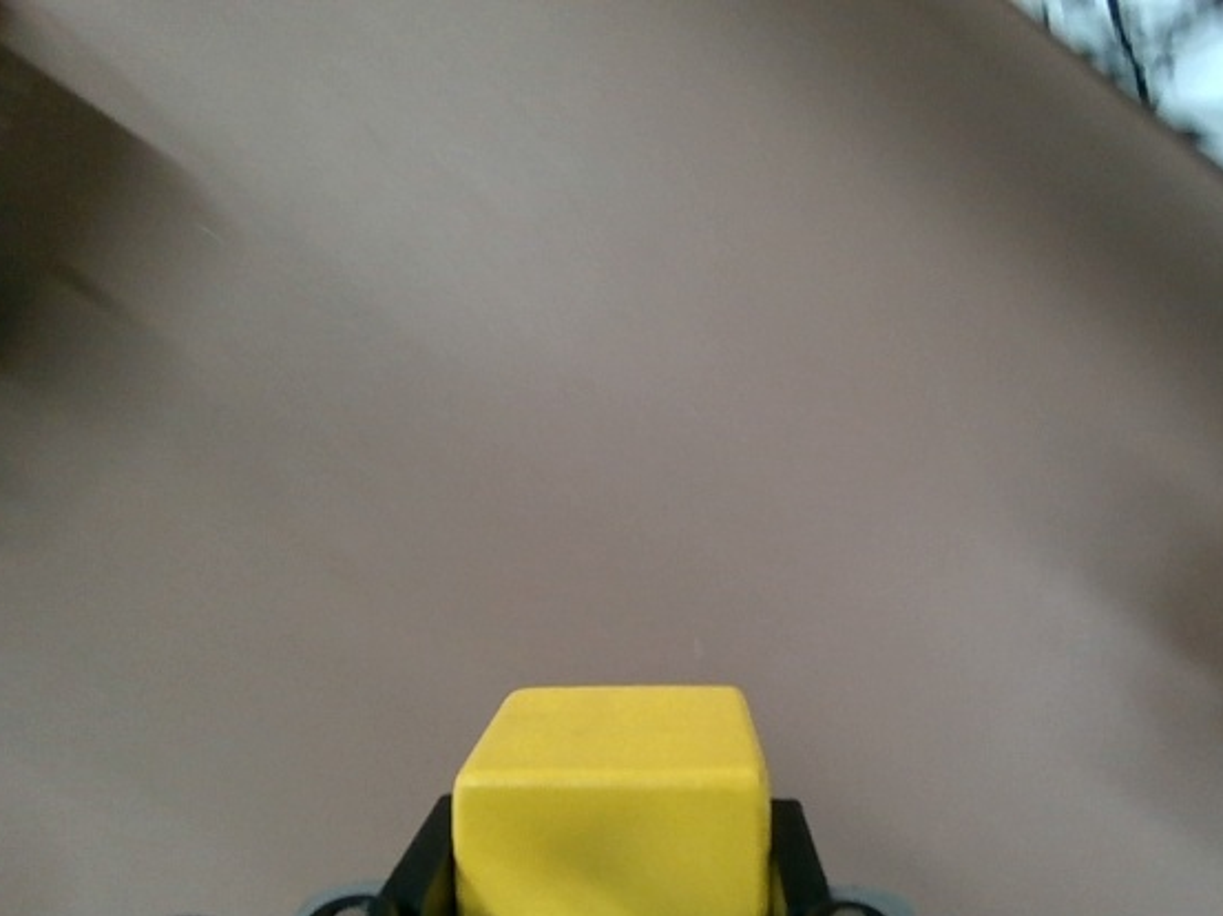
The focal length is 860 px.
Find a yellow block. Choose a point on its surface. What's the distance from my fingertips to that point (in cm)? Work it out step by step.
Where the fingertips would meet: pixel (625, 846), depth ≈ 16.4 cm
Yellow block: pixel (611, 852), depth ≈ 13.0 cm
Ahead = object depth − fingertip depth = 13.0 − 16.4 = -3.4 cm
Right of the fingertips ≈ 0.0 cm
Down from the fingertips ≈ -1.1 cm
Straight-line distance = √(ahead² + right² + down²) = √((-3.4)² + 0.0² + (-1.1)²) = 3.6 cm
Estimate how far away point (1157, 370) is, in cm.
57.3
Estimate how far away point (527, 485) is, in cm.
56.3
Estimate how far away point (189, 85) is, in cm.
53.2
